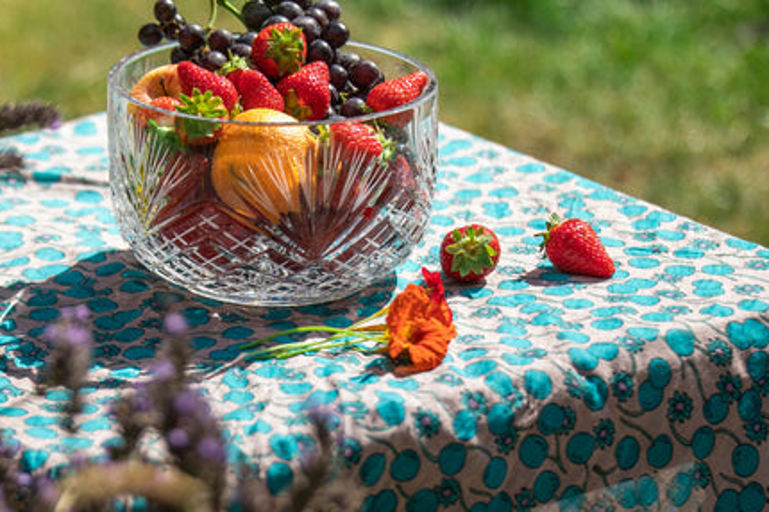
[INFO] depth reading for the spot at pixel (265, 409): 1.15m
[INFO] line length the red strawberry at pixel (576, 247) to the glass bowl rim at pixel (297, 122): 0.21m
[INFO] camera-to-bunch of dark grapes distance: 1.32m
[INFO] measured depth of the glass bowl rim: 1.21m
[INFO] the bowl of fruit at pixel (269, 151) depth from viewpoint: 1.20m
